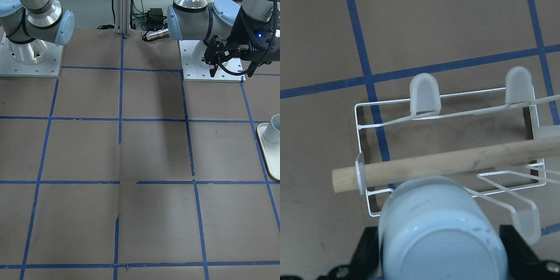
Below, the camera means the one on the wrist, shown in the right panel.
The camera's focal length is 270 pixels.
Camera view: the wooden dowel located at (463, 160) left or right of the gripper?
right

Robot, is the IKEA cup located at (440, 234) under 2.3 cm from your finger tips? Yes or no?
no

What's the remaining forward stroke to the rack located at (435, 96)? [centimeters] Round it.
approx. 3 cm

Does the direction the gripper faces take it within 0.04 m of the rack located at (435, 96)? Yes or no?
no

